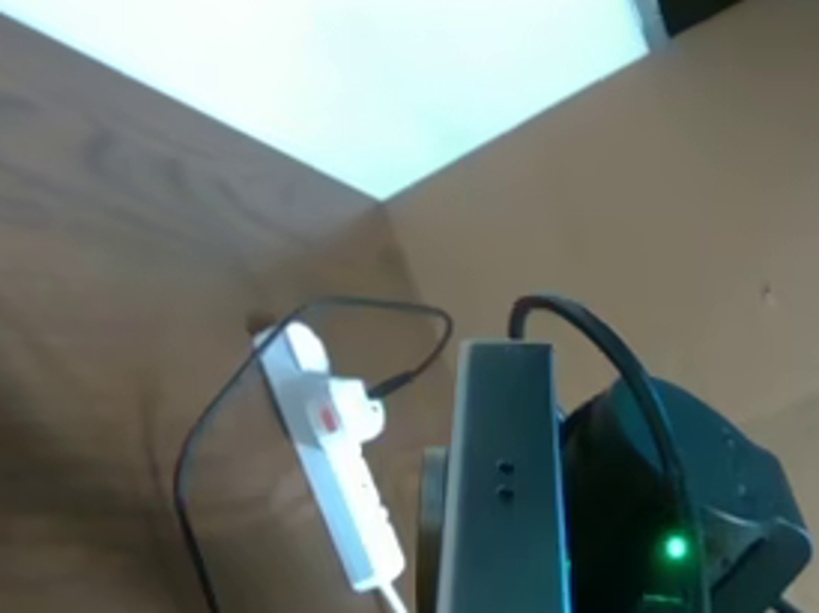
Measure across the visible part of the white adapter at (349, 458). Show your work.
Real size ≈ 20.5 cm
Edges: (295, 324), (398, 576)
Size in the image = √((398 − 295)² + (576 − 324)²) = 272 px
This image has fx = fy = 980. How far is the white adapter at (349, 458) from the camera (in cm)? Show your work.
Depth = focal length × real size ÷ size in the image = 980 × 20.5 ÷ 272 = 73.9 cm
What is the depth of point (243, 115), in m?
0.84
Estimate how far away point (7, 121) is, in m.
0.56
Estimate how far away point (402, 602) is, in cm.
75.8
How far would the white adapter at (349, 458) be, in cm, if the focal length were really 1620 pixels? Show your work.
Depth = focal length × real size ÷ size in the image = 1620 × 20.5 ÷ 272 = 122.1 cm
